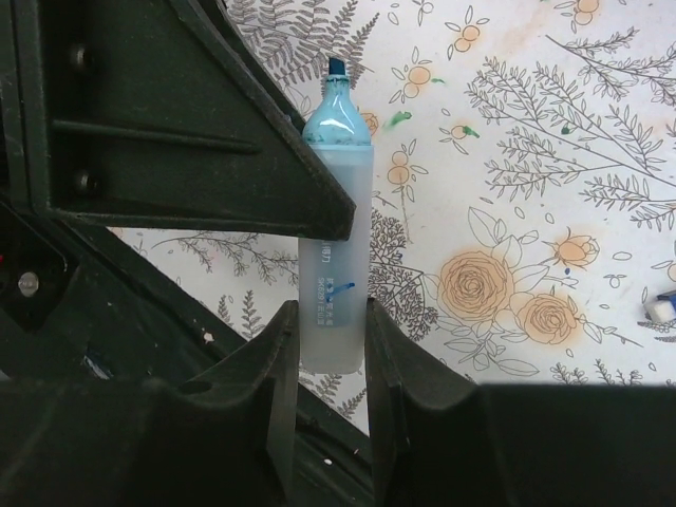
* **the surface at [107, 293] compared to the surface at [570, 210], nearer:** the surface at [570, 210]
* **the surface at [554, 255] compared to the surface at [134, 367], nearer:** the surface at [554, 255]
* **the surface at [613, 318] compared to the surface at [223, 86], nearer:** the surface at [223, 86]
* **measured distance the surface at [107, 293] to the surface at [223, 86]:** 25.7 cm
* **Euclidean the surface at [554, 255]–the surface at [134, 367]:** 28.4 cm
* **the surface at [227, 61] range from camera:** 10.1 cm
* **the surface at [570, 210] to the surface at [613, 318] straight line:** 5.9 cm
